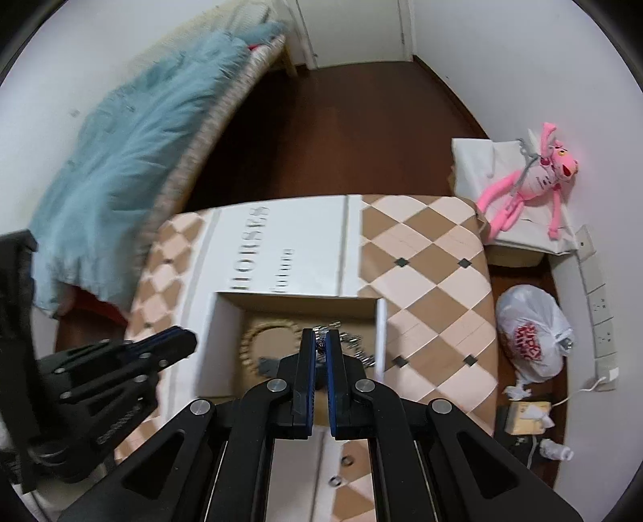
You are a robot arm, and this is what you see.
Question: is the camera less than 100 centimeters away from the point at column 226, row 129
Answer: no

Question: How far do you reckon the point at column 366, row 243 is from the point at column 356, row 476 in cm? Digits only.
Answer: 29.0

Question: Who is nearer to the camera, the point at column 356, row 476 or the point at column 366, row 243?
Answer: point at column 356, row 476

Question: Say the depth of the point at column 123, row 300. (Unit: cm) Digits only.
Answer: 39.3

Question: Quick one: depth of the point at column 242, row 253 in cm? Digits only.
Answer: 35.7

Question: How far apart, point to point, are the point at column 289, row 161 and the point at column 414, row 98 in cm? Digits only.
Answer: 93.4

